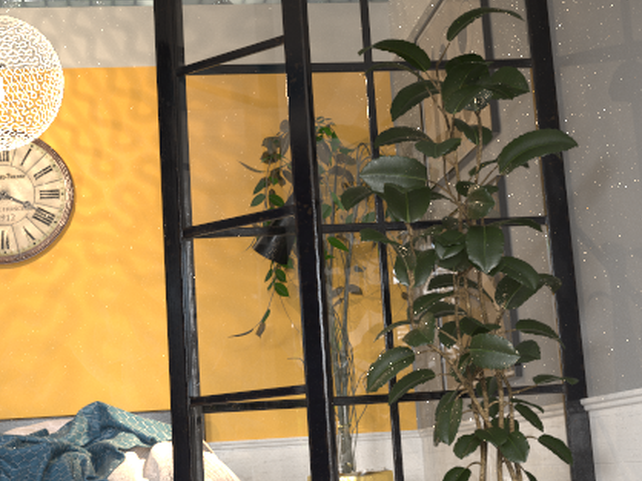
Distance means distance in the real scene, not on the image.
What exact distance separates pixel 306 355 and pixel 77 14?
3815 millimetres

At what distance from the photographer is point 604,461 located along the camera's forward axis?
4.49 m

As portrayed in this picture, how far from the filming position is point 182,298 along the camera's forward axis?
14.6ft

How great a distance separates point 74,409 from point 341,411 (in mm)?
2830

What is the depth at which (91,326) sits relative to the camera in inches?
279

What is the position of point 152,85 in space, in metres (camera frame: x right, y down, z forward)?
(-0.91, -0.84, 7.34)

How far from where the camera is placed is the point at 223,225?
4.39 meters

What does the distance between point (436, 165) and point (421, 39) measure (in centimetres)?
46

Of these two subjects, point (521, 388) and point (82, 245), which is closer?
point (521, 388)

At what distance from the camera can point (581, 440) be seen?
181 inches

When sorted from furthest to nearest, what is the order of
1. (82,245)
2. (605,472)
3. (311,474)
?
(82,245), (605,472), (311,474)

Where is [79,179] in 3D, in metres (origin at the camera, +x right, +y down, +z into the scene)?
(-1.28, -0.33, 7.20)

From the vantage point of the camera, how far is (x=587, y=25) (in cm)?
446

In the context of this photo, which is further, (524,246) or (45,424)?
(45,424)

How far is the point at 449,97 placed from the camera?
406 centimetres

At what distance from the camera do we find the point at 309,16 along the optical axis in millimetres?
4736

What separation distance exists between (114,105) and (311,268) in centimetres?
343

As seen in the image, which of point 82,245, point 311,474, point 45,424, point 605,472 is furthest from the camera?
point 82,245

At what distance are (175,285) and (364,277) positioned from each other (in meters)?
0.64

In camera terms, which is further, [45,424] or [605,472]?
[45,424]

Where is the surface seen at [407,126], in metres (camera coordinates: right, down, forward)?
(0.27, -0.36, 4.27)

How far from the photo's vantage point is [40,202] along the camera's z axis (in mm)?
7109

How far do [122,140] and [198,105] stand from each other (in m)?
2.83
